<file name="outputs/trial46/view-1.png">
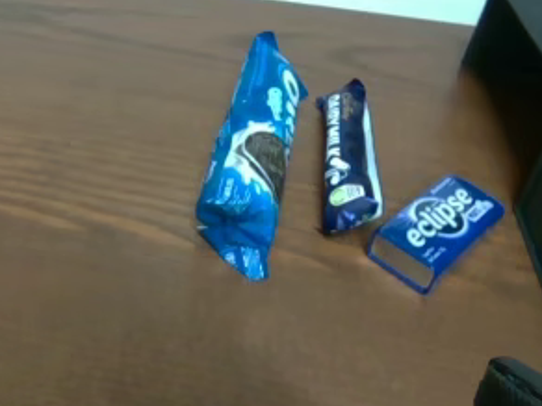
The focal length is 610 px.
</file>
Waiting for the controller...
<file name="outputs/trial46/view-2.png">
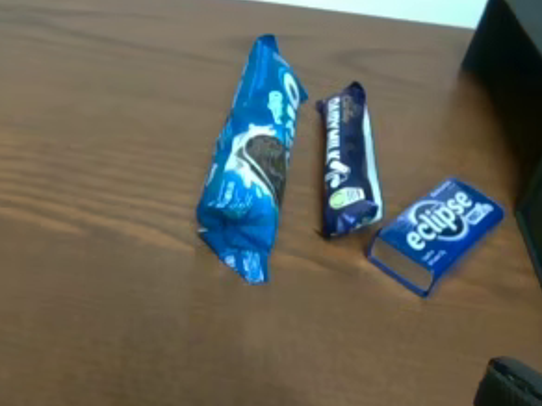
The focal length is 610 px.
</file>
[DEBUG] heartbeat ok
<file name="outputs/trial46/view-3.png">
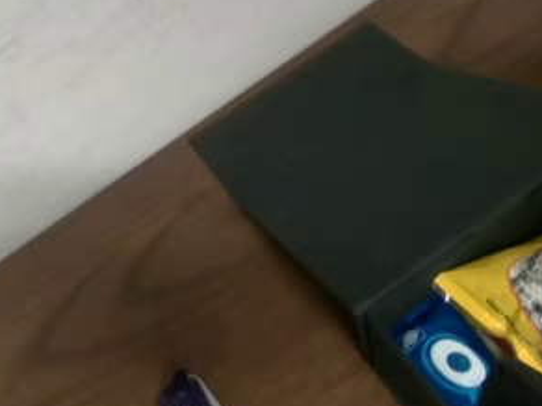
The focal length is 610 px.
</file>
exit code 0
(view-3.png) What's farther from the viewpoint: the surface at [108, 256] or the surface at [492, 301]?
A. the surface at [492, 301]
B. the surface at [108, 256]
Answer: B.
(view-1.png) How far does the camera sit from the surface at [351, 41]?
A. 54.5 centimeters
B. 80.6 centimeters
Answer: A.
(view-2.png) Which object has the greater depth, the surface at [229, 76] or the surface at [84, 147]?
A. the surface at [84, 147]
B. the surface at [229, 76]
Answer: B.
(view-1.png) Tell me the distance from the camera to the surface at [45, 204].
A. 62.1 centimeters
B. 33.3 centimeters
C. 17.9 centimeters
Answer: B.
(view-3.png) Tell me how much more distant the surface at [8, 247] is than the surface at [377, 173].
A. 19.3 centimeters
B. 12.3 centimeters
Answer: B.
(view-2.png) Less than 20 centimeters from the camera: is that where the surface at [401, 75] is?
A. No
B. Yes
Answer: A.
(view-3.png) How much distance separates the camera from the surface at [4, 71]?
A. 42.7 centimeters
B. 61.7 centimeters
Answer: A.
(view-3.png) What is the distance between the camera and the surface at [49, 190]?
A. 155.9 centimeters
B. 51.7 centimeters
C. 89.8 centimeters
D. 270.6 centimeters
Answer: B.
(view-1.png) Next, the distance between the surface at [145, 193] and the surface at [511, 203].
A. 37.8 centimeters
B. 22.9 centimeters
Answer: B.
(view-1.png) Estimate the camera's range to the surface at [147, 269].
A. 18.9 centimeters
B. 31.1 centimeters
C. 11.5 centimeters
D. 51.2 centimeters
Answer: B.
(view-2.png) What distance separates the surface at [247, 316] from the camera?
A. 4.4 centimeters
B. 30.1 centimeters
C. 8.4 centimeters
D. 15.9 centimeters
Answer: B.
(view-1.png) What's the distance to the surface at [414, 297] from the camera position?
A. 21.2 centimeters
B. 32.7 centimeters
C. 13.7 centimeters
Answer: B.
